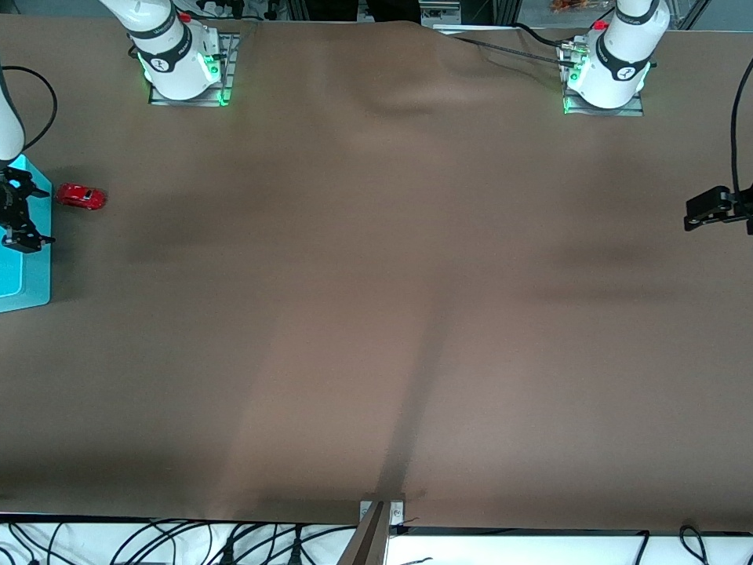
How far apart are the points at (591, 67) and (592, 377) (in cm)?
70.8
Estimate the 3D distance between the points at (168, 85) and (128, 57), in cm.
17.4
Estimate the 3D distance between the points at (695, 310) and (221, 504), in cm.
103.9
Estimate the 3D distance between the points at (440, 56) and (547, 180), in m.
0.407
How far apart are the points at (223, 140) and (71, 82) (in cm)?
43.3
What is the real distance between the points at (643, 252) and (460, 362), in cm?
48.2
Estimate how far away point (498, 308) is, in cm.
108.7
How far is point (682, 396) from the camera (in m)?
1.031
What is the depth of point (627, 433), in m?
1.008
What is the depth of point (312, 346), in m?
1.060
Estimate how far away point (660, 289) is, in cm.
110.1
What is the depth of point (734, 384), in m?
1.037
